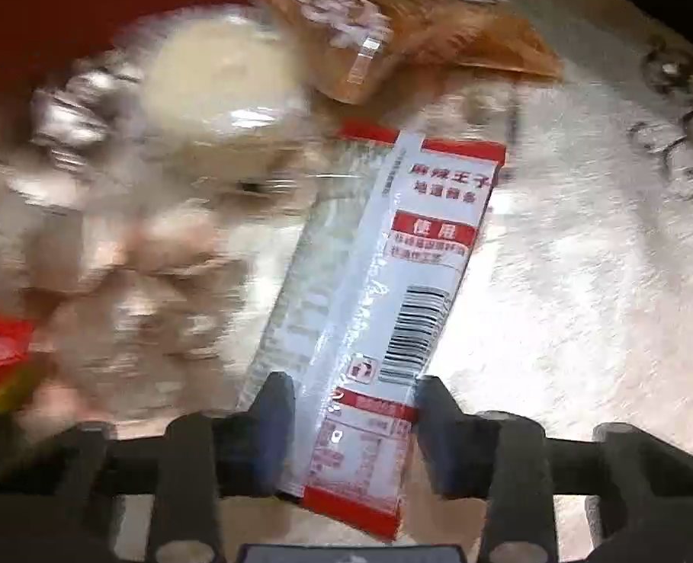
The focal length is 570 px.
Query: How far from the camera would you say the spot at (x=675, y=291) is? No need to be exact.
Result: Looks like 18 centimetres.
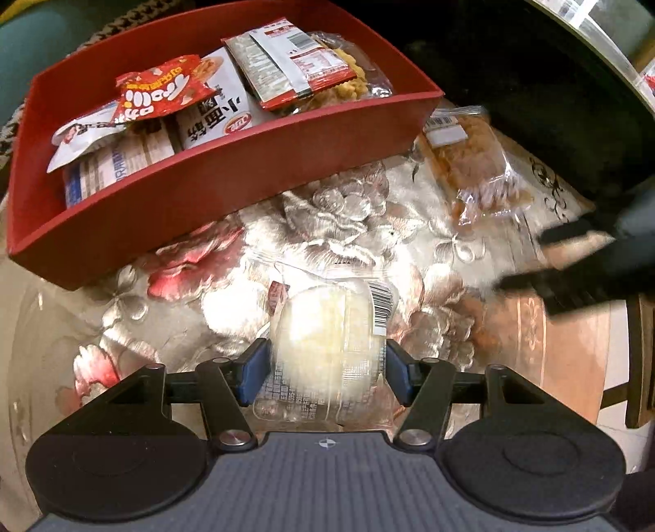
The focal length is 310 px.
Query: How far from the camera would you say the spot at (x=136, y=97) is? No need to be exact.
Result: Looks like 16 centimetres.
